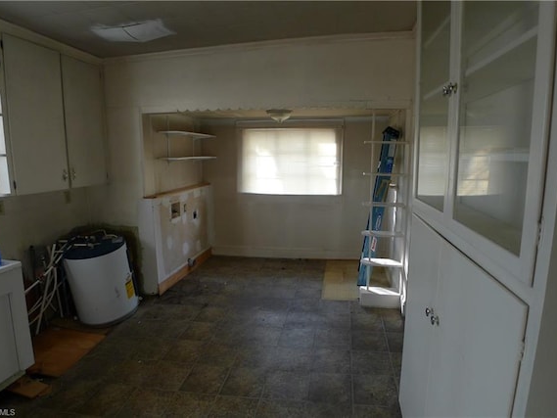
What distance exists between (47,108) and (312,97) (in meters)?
2.19

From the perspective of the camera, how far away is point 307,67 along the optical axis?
2801 mm

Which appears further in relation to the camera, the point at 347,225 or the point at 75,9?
the point at 347,225

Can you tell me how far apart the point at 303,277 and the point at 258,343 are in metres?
1.54

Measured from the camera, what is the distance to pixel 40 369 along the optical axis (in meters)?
2.41

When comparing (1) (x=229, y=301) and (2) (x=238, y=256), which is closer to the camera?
(1) (x=229, y=301)

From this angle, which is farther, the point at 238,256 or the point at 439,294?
the point at 238,256

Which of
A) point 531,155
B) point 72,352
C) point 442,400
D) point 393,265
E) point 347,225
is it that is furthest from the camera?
point 347,225

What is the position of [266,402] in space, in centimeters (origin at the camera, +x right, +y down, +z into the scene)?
(-7, 122, 206)

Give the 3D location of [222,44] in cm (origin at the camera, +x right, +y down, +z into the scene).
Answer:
(-49, -145, 289)

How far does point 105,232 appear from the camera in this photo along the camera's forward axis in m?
3.46

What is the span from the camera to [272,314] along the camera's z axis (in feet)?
10.5

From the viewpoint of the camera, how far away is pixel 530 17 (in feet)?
2.37

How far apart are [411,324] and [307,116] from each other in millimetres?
3452

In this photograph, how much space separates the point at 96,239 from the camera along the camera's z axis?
3197mm

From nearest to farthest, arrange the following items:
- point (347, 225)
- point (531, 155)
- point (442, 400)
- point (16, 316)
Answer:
point (531, 155) < point (442, 400) < point (16, 316) < point (347, 225)

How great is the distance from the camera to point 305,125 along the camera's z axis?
463 cm

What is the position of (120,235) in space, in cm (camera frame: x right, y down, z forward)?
(-168, 28, 353)

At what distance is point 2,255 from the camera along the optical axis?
2680 millimetres

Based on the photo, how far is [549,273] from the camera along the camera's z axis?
0.59 m

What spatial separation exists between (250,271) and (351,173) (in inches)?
78.2

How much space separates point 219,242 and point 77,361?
2781 millimetres

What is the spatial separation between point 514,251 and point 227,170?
4.55 meters
